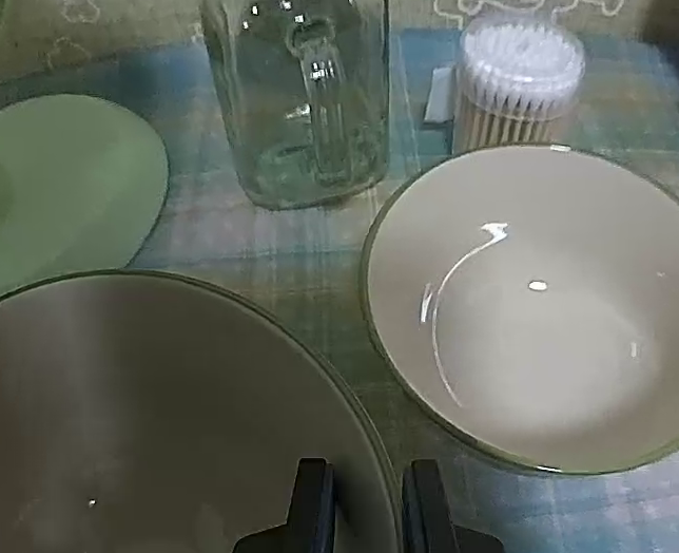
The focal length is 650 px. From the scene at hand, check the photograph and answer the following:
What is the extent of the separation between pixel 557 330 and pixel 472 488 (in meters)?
0.066

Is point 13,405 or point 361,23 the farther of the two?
point 361,23

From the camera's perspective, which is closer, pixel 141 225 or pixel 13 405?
pixel 13 405

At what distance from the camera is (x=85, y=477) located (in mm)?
153

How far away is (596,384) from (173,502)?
15.1 centimetres

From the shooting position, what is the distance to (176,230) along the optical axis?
31.0 centimetres

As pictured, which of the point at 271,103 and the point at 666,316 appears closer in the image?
the point at 666,316

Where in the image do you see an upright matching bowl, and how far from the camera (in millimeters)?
[555,320], 232 millimeters

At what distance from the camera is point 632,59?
36.6 centimetres

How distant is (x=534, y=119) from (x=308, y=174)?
0.102 metres

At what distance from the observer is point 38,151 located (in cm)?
32.2

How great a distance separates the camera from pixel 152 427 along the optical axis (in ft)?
0.495

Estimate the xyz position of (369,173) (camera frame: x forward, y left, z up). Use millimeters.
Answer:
(306, -14, 49)

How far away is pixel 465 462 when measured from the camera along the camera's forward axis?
23.1cm

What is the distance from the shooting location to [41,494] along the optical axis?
148 millimetres

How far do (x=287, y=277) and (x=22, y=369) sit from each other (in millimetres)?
157

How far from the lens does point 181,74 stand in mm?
376

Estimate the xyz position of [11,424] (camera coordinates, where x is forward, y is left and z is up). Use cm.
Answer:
(14.3, 8.1, -3.5)
